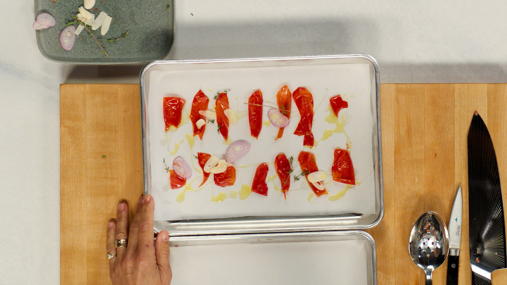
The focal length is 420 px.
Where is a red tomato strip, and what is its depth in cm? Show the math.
Location: (304, 115)
Edge pixels: (301, 87), (307, 145)
Size in pixels = sqrt((307 - 301)**2 + (145 - 87)**2) = 58 px
True size ~ 8.0 cm
Depth = focal length * true size / size in pixels = 420 * 8.0 / 58 = 57.9 cm
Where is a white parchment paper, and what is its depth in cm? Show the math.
Location: (265, 142)
Edge pixels: (148, 146), (371, 134)
Size in pixels = sqrt((371 - 148)**2 + (146 - 134)**2) = 223 px
True size ~ 30.5 cm
Depth = focal length * true size / size in pixels = 420 * 30.5 / 223 = 57.4 cm
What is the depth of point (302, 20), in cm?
65.3
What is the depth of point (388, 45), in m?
0.653
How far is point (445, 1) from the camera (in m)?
0.652
